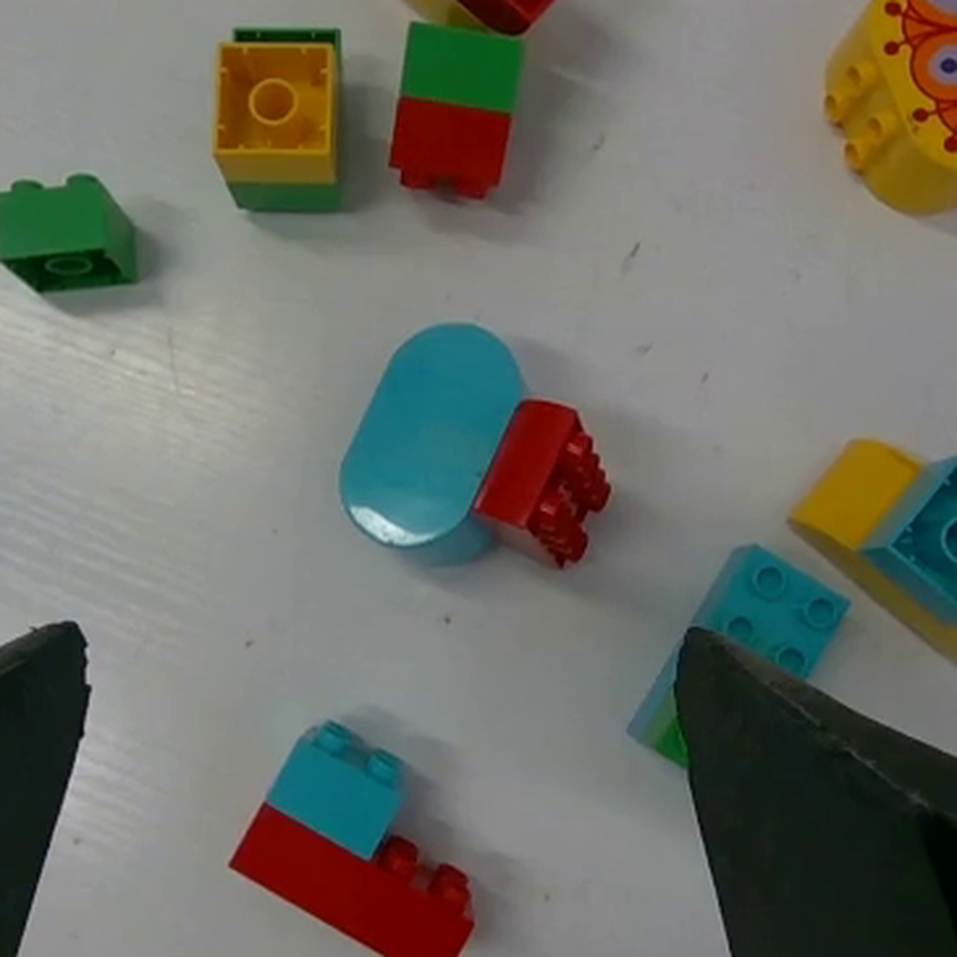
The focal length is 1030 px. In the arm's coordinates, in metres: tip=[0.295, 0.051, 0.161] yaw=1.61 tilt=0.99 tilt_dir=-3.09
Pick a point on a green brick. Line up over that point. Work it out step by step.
Green brick: at (66, 229)
Where the gripper would land: (414, 642)
Gap right in the image ≈ -0.095 m
Gap up in the image ≈ 0.113 m
Image right, in the arm's axes = (cos(yaw), sin(yaw)) = (cos(1.61), sin(1.61)) = (-0.039, 0.999)
Image up, in the arm's axes = (-sin(yaw), cos(yaw)) = (-0.999, -0.039)
Move = gap right × image right + gap up × image up = -0.095 × (-0.039, 0.999) + 0.113 × (-0.999, -0.039) = (-0.109, -0.099) m
Goal = tip + move = (0.295, 0.051) + (-0.109, -0.099) = (0.186, -0.048) m
Length of the move = √((-0.109)² + (-0.099)²) = 0.147 m
Lined up to begin with (within 0.02 m)? 0.147 ≥ 0.02, so no
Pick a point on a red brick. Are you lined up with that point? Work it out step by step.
Red brick: at (528, 465)
Where the gripper would land: (414, 642)
Gap right in the image ≈ 0.030 m
Gap up in the image ≈ 0.043 m
Image right, in the arm's axes = (cos(yaw), sin(yaw)) = (cos(1.61), sin(1.61)) = (-0.039, 0.999)
Image up, in the arm's axes = (-sin(yaw), cos(yaw)) = (-0.999, -0.039)
Move = gap right × image right + gap up × image up = 0.030 × (-0.039, 0.999) + 0.043 × (-0.999, -0.039) = (-0.044, 0.028) m
Goal = tip + move = (0.295, 0.051) + (-0.044, 0.028) = (0.251, 0.079) m
Length of the move = √((-0.044)² + 0.028²) = 0.052 m
Lined up (within 0.02 m)? 0.052 ≥ 0.02, so no
